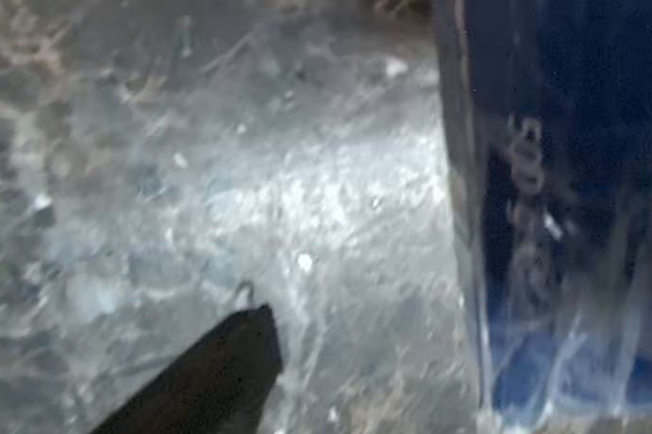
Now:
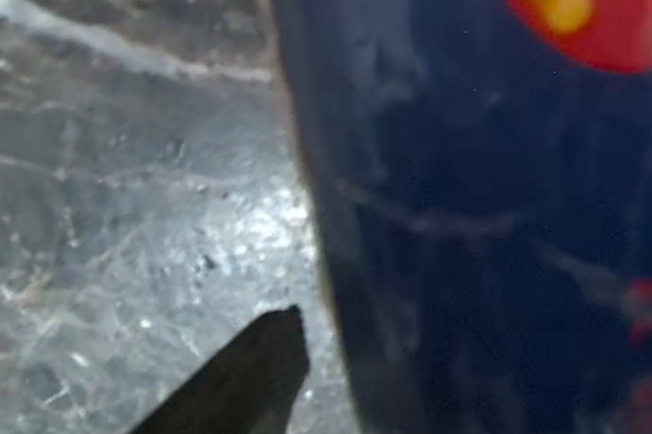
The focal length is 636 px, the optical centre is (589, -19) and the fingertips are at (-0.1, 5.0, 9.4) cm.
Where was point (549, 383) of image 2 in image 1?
[636, 50]
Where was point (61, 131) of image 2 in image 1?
out of view
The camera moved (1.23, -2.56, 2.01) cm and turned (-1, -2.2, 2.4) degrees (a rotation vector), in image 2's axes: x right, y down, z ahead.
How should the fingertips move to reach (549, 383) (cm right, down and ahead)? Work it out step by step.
Same point in image 1: (636, 50)
Lens distortion: small
Without the rotation = (636, 50) rotated by (1, 2.2, -2.4) degrees = (663, 36)
Disparity in y = 36 - 383 = -347 px
Pixels from centre = 36 - (-19) = 55 px
Depth = (focal length · move down - pixels from centre · move ahead) / disparity = (636 · (-2.56) - 55 · 2.01) / (-347) = (-1628.16 - 110.55) / (-347) = -1738.71 / (-347) = 5.0 cm
Right of the camera ≈ -0.3 cm
Down from the camera ≈ 3.0 cm
Offset = (right, down, depth) - fingertips = (-0.3, 3.0, 5.0) - (-0.1, 5.0, 9.4) = (-0.2, -2.0, -4.4) cm
Is that point where the fingertips would close? no
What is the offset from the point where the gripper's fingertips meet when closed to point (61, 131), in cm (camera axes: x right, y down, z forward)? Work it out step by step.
Same point in image 1: out of view, so can't triangulate
Estimated depth ≈ 9.4 cm
Right of the camera = (x - centre x) · depth / focal length = (61 - 589) · 9.4 / 636 = -7.8 cm
Down from the camera = (y - centre y) · depth / focal length = (131 - (-19)) · 9.4 / 636 = 2.2 cm
Offset = (right, down, depth) - fingertips = (-7.8, 2.2, 9.4) - (-0.1, 5.0, 9.4) = (-7.7, -2.8, 0.0) cm
Is that point where the fingertips would close? no
